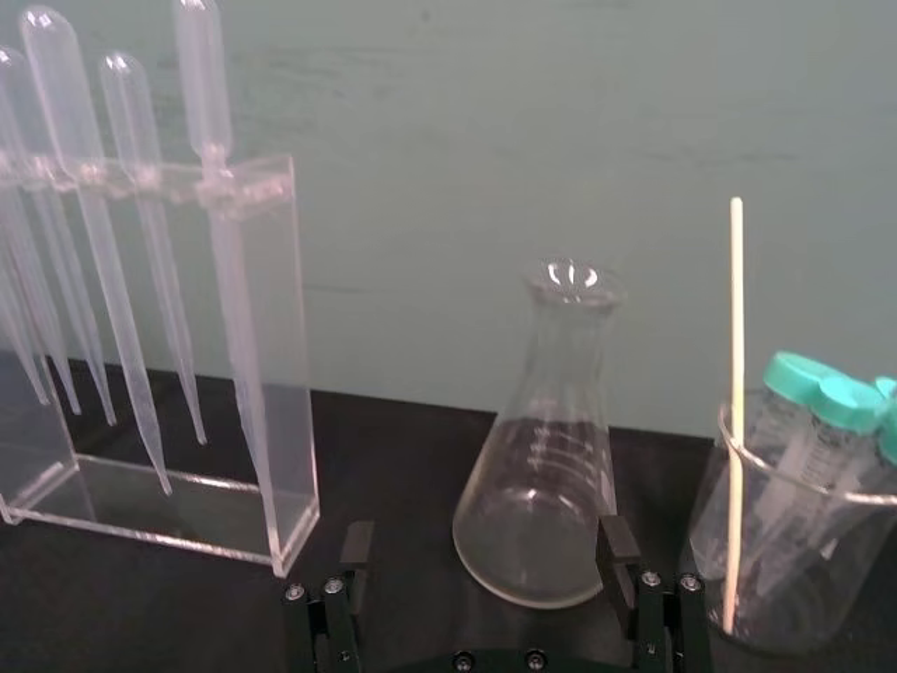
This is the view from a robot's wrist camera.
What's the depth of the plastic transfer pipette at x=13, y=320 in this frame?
The plastic transfer pipette at x=13, y=320 sits about 25.4 cm away.
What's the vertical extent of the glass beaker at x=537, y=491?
Its top is 14.7 cm up.
